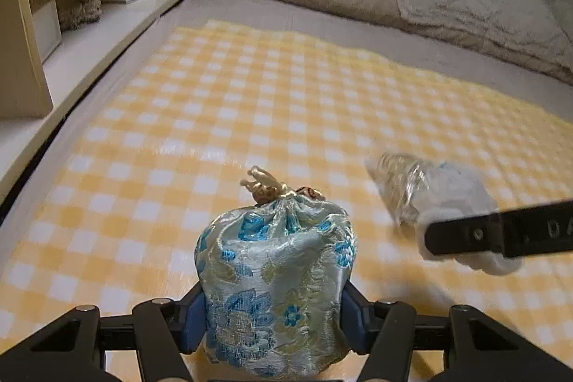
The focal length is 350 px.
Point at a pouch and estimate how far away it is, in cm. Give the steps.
Position in the image: (275, 284)
Opposite edges: (195, 266), (348, 279)
Apparent span = √((348 - 195)² + (279 - 266)²) = 154 px
True span ≈ 5.7 cm
Depth = focal length · true span / apparent span = 350 · 5.7 / 154 = 13.0 cm
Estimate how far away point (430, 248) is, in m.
0.161
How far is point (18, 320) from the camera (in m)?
0.172
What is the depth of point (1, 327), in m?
0.165
